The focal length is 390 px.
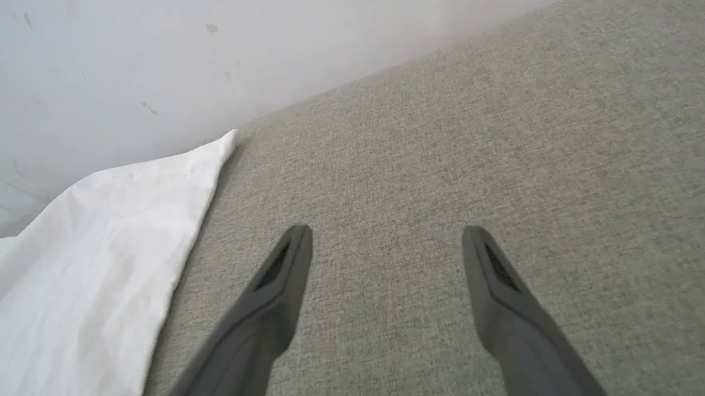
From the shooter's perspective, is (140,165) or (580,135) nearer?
(580,135)

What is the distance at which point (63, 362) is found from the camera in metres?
0.205

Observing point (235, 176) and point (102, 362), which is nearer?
point (102, 362)

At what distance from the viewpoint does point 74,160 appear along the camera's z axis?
20.20 inches

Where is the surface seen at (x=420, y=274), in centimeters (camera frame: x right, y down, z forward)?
(2.7, 3.1, 15.7)

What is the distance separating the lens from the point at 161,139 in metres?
0.486

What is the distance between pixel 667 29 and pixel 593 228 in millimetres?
143

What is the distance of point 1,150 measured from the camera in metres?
0.499

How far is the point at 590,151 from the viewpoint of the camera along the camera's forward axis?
0.529ft

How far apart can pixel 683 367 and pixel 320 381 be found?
0.382 feet

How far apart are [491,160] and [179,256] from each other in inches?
6.71

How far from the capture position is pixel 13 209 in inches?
22.79

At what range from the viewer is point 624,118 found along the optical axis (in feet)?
0.544

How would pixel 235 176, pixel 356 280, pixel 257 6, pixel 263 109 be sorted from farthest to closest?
pixel 263 109, pixel 257 6, pixel 235 176, pixel 356 280

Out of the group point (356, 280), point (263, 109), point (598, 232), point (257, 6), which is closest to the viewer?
point (598, 232)

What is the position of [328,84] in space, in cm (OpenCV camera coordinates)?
(-2.5, -12.4, 42.8)

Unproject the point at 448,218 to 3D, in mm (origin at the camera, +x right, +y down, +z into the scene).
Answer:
(42, 9, 169)

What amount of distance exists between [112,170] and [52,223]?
0.176ft

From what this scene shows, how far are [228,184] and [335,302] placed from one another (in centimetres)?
13.1

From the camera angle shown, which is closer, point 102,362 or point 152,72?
point 102,362

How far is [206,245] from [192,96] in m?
0.272

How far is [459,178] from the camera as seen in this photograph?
18.1cm

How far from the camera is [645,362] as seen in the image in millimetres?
109
